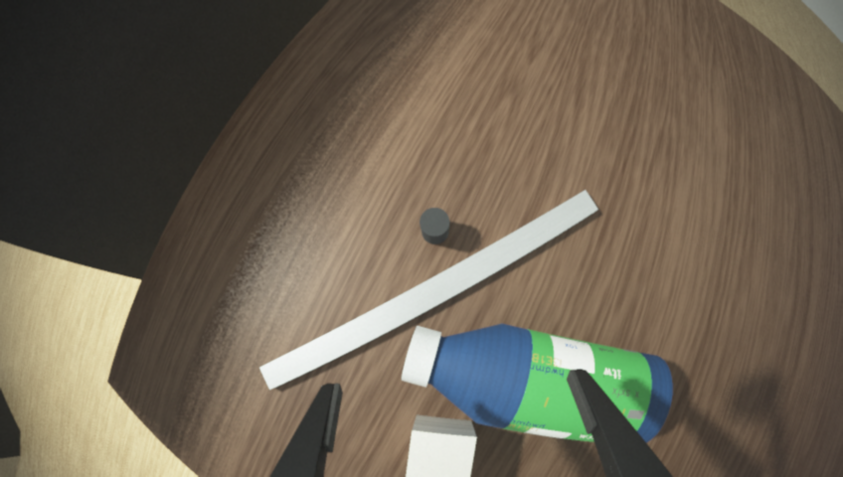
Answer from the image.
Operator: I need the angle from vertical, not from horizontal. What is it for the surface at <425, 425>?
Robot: approx. 0 degrees
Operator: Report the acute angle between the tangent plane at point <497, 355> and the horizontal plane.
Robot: approx. 36 degrees
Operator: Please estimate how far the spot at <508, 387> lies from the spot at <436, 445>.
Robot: approx. 52 mm
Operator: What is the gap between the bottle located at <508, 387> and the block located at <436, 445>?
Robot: approx. 7 mm
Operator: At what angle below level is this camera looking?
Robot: approx. 75 degrees
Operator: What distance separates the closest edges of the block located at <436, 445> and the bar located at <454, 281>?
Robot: approx. 53 mm
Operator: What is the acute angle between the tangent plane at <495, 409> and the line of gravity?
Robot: approx. 58 degrees
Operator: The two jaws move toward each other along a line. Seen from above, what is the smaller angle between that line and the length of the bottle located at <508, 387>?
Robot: approx. 17 degrees
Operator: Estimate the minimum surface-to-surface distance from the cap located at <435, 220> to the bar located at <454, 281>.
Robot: approx. 17 mm
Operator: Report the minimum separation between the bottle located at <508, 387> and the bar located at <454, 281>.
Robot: approx. 14 mm
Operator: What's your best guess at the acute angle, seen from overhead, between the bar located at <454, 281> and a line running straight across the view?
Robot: approx. 28 degrees
